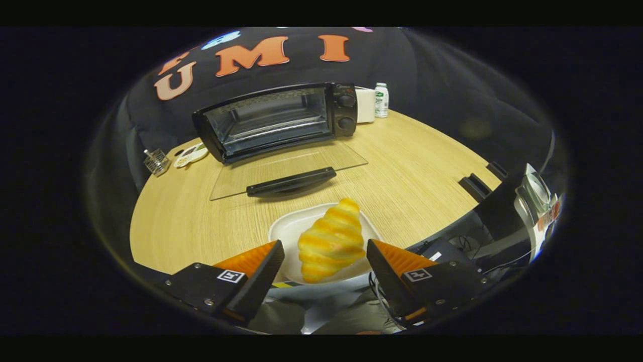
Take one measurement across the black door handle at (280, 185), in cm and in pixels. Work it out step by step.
Real span ≈ 13.6 cm
Edges: (246, 194), (335, 172)
Span in the image = √((335 - 246)² + (194 - 172)²) = 92 px
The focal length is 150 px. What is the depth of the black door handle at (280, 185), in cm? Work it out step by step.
Distance from the camera = focal length · real span / span in the image = 150 · 13.6 / 92 = 22.2 cm
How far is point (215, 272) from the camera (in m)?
0.071
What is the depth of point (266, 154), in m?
0.291
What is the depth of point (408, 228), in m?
0.146
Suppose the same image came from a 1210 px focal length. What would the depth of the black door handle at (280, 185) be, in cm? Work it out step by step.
Distance from the camera = focal length · real span / span in the image = 1210 · 13.6 / 92 = 178.9 cm
